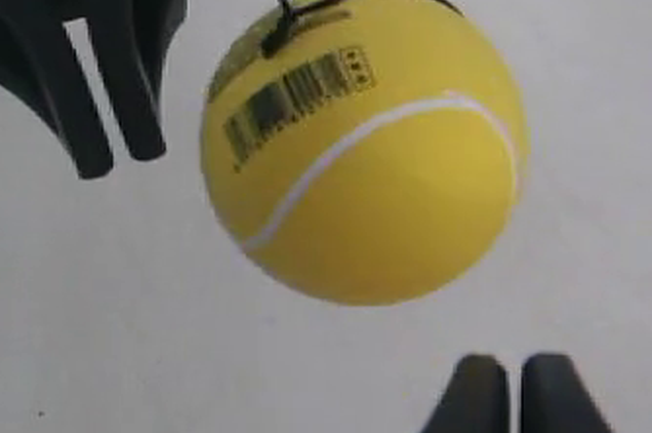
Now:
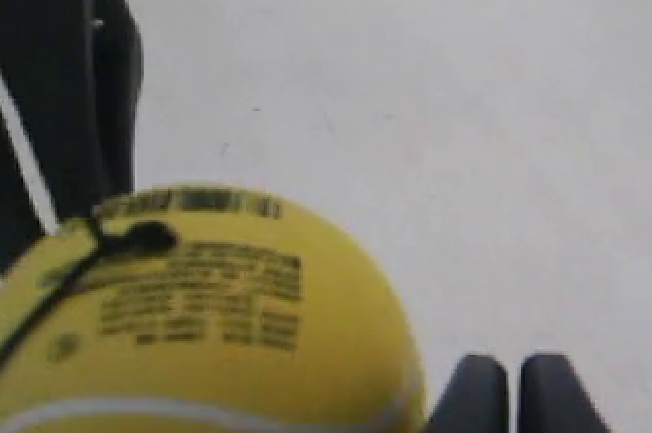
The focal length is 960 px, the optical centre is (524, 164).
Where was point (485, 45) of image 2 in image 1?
[585, 148]
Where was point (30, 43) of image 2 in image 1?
moved
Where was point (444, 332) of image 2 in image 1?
hidden
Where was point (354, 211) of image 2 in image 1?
[472, 304]
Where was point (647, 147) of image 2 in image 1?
out of view
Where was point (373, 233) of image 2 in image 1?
[491, 322]
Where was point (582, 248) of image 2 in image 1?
out of view
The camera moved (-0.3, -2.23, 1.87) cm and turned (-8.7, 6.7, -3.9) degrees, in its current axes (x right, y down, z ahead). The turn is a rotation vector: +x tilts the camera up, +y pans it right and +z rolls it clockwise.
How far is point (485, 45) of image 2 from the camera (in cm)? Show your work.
Match in image 1: (585, 148)
Lens distortion: small
Corrected for the turn = (585, 148) rotated by (8.7, -6.7, 3.9) degrees = (479, 1)
Disparity in y = 1 - 45 = -44 px
Pixels from centre = 1 - 164 = -163 px
Depth = (focal length × move down - pixels from centre × move ahead) / disparity = (960 × (-2.23) - (-163) × 1.87) / (-44) = (-2140.8 - (-304.81)) / (-44) = -1835.99 / (-44) = 41.7 cm
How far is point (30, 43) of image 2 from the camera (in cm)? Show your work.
Match in image 1: it moved, so can't triangulate
Depth by eye ≈ 16.2 cm
